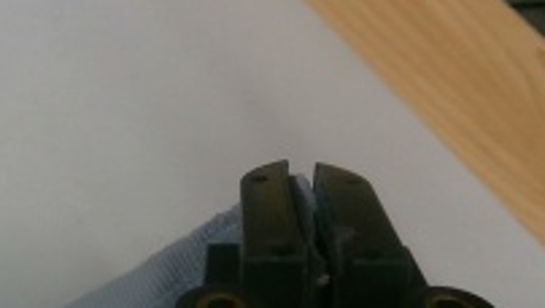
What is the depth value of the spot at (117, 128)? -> 7.5 inches
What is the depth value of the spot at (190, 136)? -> 7.7 inches
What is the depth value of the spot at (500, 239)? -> 7.9 inches
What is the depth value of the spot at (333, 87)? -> 8.5 inches
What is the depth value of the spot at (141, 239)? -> 6.9 inches
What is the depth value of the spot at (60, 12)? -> 8.2 inches
